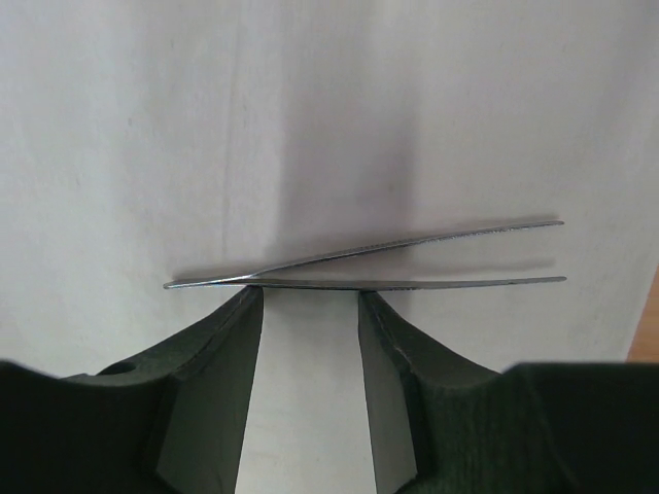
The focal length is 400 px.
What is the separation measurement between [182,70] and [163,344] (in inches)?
3.38

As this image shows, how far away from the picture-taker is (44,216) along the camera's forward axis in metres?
0.146

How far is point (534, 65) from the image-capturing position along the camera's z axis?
11.8 centimetres

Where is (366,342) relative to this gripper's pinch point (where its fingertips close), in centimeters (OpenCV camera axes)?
(1.9, 1.1, -2.3)

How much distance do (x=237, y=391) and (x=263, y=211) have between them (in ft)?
0.197

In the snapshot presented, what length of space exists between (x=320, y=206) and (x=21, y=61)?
10.8 centimetres

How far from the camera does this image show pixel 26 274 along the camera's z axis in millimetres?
155

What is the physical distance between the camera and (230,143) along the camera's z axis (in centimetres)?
13.3

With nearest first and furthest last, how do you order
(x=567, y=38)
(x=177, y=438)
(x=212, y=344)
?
(x=177, y=438) → (x=212, y=344) → (x=567, y=38)

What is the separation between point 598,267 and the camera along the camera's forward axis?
0.137 meters

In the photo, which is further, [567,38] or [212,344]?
[567,38]

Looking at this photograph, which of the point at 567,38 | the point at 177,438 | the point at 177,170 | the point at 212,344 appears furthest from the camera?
the point at 177,170

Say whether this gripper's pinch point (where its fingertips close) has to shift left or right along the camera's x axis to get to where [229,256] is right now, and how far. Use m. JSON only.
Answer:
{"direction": "left", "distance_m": 0.029}

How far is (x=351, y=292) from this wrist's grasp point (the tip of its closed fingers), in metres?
0.016

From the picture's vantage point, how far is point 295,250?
14.3cm

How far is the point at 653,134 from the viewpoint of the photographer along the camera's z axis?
0.122 m

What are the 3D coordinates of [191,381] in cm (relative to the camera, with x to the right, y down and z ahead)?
(-2.4, 2.5, 7.2)

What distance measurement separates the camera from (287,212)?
0.139 meters

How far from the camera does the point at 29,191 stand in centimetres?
14.4

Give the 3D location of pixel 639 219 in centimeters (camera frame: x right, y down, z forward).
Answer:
(10.3, -0.8, 13.0)

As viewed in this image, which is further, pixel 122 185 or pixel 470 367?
pixel 122 185

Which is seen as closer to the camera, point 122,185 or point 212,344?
point 212,344

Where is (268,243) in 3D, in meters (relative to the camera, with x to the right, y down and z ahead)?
(-0.021, 0.000, 0.143)

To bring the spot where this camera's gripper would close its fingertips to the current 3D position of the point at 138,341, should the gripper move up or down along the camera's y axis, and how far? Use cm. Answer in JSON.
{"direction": "down", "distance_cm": 2.0}

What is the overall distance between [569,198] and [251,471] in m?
0.171

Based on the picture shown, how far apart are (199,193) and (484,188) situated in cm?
9.6

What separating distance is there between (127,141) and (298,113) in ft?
0.195
